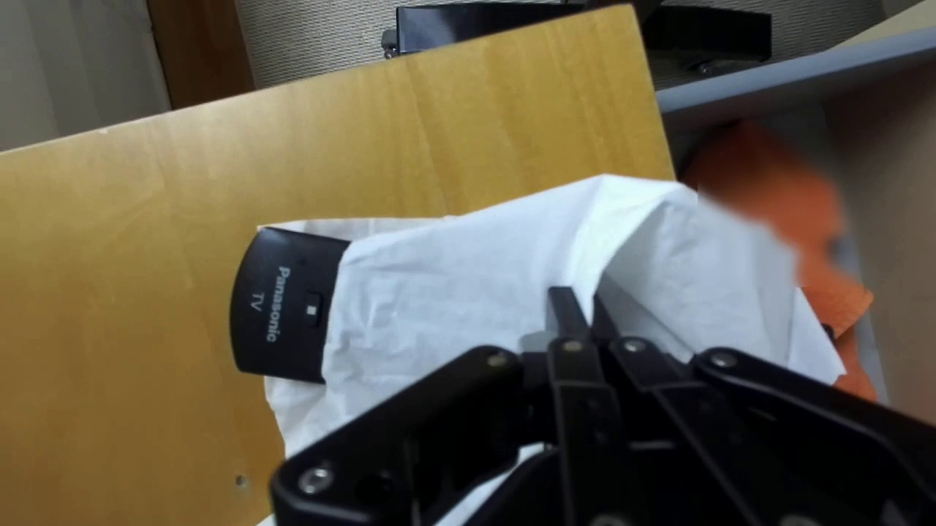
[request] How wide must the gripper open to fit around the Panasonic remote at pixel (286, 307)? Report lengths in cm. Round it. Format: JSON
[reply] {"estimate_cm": 3}
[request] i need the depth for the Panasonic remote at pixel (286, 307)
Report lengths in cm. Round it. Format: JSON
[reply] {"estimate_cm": 18}
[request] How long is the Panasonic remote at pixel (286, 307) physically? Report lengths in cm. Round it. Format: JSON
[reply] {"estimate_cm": 5}
